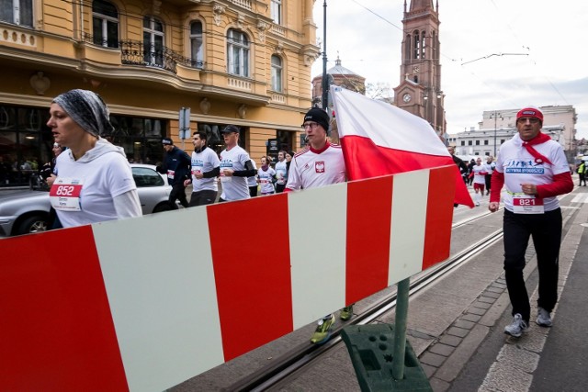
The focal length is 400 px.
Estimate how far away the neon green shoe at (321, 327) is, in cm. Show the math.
Edges: (330, 314), (317, 344)
Real span across the line of sight ≈ 27.1 cm
Span in the image = √((330 - 317)² + (344 - 314)²) = 33 px
Distance = focal length × real span / span in the image = 400 × 27.1 / 33 = 328.5 cm
